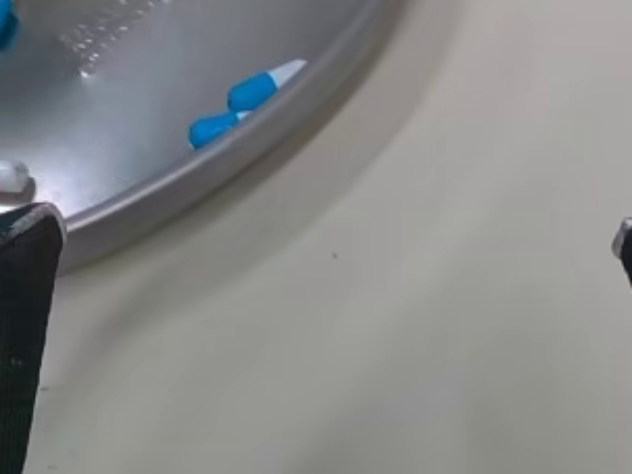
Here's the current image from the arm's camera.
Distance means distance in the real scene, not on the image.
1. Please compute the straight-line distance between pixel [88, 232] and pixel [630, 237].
Around 9.0 cm
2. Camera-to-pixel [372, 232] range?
Around 17.2 cm
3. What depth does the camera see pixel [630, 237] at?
Around 10.2 cm
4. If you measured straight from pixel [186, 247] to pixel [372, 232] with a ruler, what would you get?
Around 3.9 cm
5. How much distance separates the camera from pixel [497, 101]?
Around 19.0 cm
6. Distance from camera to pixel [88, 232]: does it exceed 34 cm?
No
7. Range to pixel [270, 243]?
Around 16.9 cm
